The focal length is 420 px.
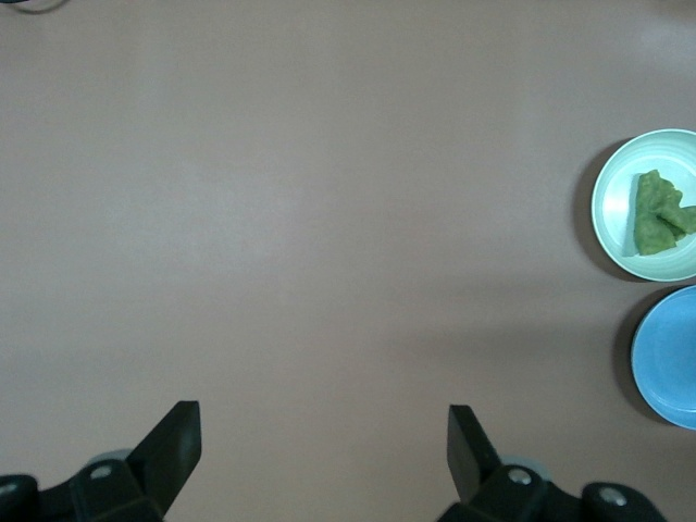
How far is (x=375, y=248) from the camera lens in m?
0.573

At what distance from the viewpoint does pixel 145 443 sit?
0.120 metres

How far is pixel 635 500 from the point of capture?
0.094 m

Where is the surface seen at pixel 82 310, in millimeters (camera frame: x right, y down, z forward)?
(-373, 62, 579)

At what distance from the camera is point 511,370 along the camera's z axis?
1.889 ft

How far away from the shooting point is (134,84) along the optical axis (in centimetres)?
57.0

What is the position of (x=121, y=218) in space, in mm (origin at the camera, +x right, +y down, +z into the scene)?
(-316, -66, 575)

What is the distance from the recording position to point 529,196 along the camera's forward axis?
56.9 centimetres

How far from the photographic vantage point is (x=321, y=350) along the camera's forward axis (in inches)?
22.74

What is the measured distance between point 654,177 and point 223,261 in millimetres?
589

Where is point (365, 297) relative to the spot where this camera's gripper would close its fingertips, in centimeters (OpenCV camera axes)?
(3.0, -1.9, 41.1)

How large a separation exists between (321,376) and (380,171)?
29.1cm

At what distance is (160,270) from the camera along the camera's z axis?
57.7 centimetres

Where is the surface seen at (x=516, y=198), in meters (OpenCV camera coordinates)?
(0.223, -0.091, 0.569)

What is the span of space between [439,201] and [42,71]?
0.570 metres

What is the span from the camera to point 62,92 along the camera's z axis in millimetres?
571

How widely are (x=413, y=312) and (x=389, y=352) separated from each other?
64 millimetres

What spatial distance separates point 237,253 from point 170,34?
0.312 metres

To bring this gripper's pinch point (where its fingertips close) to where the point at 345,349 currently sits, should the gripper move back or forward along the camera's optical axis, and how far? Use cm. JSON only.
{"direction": "forward", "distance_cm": 41.3}

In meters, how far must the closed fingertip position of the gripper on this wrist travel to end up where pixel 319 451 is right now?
0.461

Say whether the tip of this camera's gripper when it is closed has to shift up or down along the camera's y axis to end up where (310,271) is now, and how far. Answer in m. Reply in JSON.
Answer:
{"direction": "up", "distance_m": 0.055}

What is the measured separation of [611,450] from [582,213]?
0.330m
